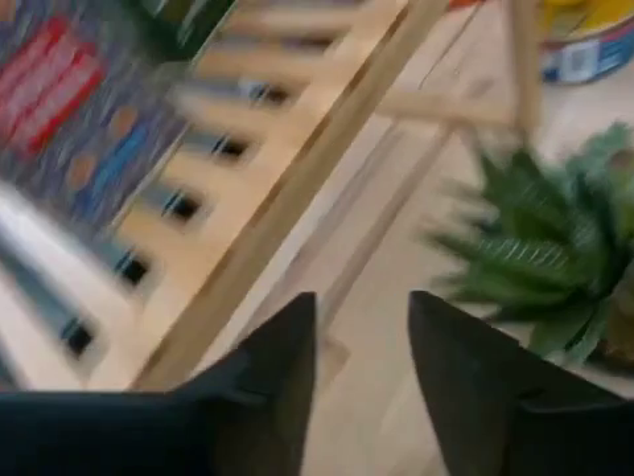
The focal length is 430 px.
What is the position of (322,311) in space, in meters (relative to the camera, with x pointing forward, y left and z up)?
(0.307, -0.004, -0.053)

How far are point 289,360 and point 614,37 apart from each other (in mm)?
327

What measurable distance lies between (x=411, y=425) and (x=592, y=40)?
27.2 centimetres

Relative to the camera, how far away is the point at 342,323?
29.6cm

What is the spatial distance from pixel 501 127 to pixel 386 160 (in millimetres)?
90

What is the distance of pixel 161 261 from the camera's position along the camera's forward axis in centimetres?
13.8

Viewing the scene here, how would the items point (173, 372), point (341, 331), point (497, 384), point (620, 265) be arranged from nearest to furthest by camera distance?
point (497, 384), point (173, 372), point (620, 265), point (341, 331)

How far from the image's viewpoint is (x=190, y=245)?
136mm

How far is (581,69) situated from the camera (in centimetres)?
29.9

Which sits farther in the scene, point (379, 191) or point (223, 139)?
point (379, 191)

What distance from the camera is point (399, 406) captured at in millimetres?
250

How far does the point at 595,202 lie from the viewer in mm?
156

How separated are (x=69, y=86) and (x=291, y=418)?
0.128 metres

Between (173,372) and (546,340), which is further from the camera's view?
(546,340)

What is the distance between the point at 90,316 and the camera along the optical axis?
0.455 feet

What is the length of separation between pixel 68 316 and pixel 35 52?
3.32 inches

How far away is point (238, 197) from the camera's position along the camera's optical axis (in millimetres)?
139

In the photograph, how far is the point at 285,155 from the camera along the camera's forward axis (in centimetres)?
14.0

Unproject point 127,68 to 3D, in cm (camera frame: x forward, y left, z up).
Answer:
(14.9, 6.7, 6.0)

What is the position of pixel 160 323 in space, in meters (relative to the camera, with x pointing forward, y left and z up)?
(0.123, 0.045, -0.025)

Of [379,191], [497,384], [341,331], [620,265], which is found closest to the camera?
[497,384]

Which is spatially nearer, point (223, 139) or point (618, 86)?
point (223, 139)

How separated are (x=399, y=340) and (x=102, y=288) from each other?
0.185 m
